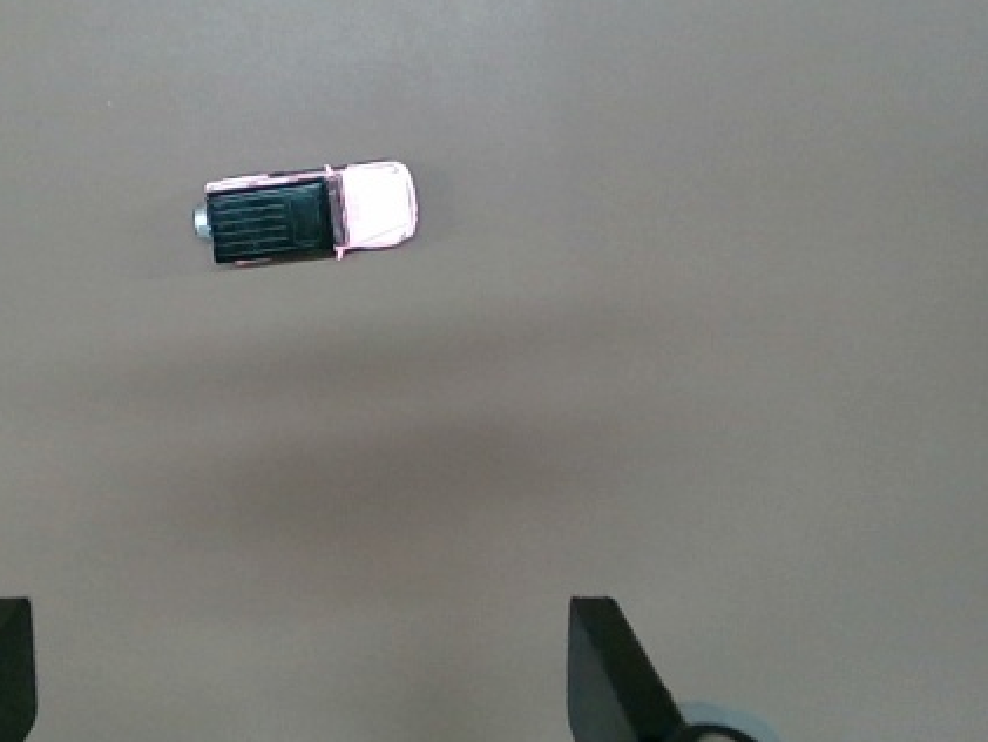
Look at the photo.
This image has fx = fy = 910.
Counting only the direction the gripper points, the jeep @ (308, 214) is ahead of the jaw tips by 373 millimeters.
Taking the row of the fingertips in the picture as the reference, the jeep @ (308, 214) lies above it.
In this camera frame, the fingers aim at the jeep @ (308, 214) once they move up.
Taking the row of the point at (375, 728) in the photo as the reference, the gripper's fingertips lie above it.
